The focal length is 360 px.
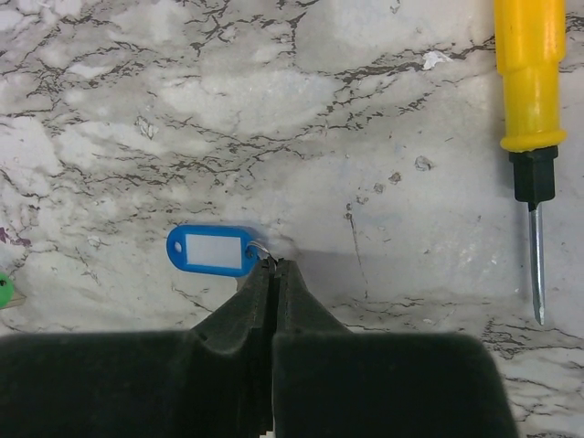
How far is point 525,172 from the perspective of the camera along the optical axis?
11.9 centimetres

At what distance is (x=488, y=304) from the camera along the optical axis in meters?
0.15

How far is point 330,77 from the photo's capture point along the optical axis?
13.9cm

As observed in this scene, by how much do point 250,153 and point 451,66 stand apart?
8.4 cm

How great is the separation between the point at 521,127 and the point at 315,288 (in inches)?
3.97

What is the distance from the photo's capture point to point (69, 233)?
0.618 ft

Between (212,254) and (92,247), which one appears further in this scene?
(92,247)

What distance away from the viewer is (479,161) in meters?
0.13

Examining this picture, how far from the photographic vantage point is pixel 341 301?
0.532 feet

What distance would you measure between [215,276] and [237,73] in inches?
3.66

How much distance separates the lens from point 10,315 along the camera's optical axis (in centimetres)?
21.5

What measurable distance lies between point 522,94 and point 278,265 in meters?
0.10

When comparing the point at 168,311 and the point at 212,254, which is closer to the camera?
the point at 212,254

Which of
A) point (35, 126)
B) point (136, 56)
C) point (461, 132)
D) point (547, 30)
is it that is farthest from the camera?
point (35, 126)

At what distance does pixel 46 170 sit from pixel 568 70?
23.0 centimetres

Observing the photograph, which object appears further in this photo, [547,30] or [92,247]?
[92,247]

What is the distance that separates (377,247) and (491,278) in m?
0.05

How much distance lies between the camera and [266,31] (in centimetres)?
14.0

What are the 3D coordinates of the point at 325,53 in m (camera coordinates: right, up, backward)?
(0.013, 0.064, -0.137)

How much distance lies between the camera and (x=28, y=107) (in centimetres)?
17.4

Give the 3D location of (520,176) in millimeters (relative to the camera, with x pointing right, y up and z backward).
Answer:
(78, 15, -121)

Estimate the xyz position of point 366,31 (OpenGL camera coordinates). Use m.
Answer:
(0.027, 0.070, -0.132)

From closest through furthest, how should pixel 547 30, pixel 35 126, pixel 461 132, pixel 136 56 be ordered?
pixel 547 30 → pixel 461 132 → pixel 136 56 → pixel 35 126
